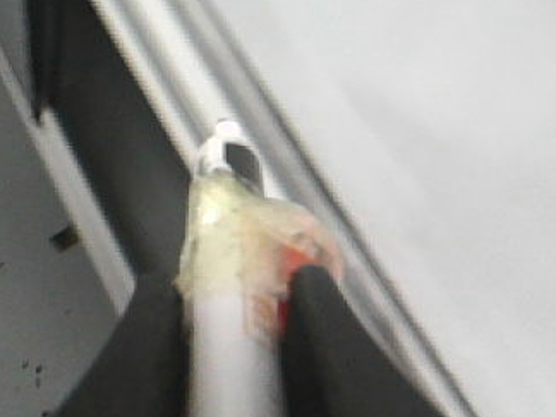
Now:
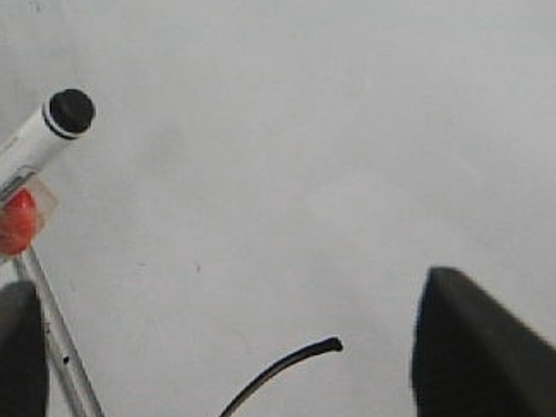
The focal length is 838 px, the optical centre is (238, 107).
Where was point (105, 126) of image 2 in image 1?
out of view
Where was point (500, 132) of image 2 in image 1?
out of view
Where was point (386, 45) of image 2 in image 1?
out of view
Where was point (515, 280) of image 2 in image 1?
out of view
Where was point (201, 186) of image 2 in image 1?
out of view
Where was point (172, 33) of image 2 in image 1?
out of view
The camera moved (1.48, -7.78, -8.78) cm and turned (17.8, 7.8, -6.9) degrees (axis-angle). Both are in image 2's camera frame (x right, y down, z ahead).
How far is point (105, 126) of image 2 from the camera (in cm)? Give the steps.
Same point in image 1: out of view, so can't triangulate
Estimated depth ≈ 38.0 cm
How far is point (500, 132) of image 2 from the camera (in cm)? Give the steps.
Same point in image 1: out of view, so can't triangulate
Estimated depth ≈ 20.7 cm
